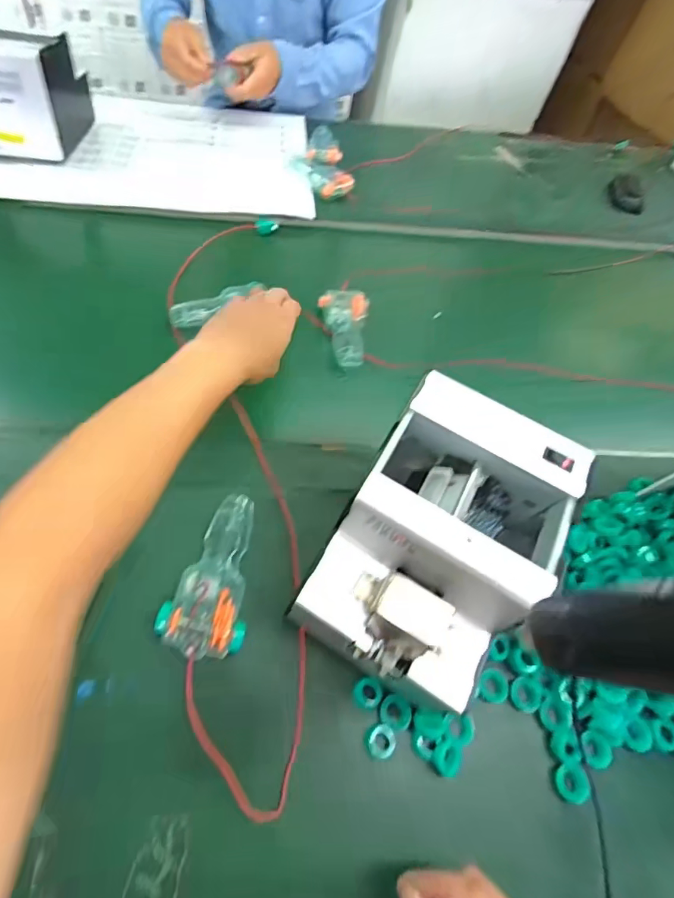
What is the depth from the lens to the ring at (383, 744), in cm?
33.3
